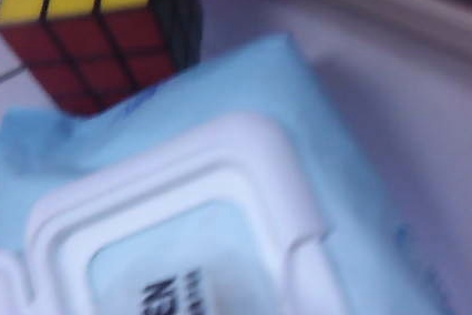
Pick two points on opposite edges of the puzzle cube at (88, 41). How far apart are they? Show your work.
True span ≈ 7.6 cm
Endpoints: (6, 41), (199, 41)
Span in pixels = 199 − 6 = 193 px
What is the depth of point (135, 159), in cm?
14.5
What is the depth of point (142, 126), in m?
0.16
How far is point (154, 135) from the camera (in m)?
0.16
